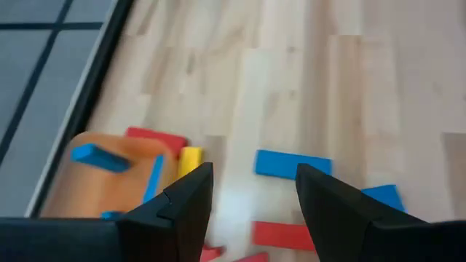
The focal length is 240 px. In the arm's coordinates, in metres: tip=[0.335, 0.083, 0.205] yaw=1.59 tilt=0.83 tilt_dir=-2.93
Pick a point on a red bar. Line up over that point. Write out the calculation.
Red bar: pixel (283, 234)
Going straight down, the gripper lands at: (278, 219)
Gap right in the image ≈ 0.005 m
Gap up in the image ≈ -0.018 m
Image right, in the arm's axes = (cos(yaw), sin(yaw)) = (cos(1.59), sin(1.59)) = (-0.019, 1.000)
Image up, in the arm's axes = (-sin(yaw), cos(yaw)) = (-1.000, -0.019)
Move = gap right · image right + gap up · image up = 0.005 · (-0.019, 1.000) + (-0.018) · (-1.000, -0.019) = (0.018, 0.005) m
Goal = tip + move = (0.335, 0.083) + (0.018, 0.005) = (0.353, 0.088) m
Length of the move = √(0.018² + 0.005²) = 0.019 m
Lined up to begin with (within 0.02 m)? 0.019 < 0.02, so yes
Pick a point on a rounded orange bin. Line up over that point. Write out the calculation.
Rounded orange bin: pixel (109, 175)
Going straight down, the gripper lands at: (278, 219)
Gap right in the image ≈ -0.232 m
Gap up in the image ≈ 0.063 m
Image right, in the arm's axes = (cos(yaw), sin(yaw)) = (cos(1.59), sin(1.59)) = (-0.019, 1.000)
Image up, in the arm's axes = (-sin(yaw), cos(yaw)) = (-1.000, -0.019)
Move = gap right · image right + gap up · image up = -0.232 · (-0.019, 1.000) + 0.063 · (-1.000, -0.019) = (-0.059, -0.233) m
Goal = tip + move = (0.335, 0.083) + (-0.059, -0.233) = (0.276, -0.150) m
Length of the move = √((-0.059)² + (-0.233)²) = 0.240 m
Lined up to begin with (within 0.02 m)? 0.240 ≥ 0.02, so no
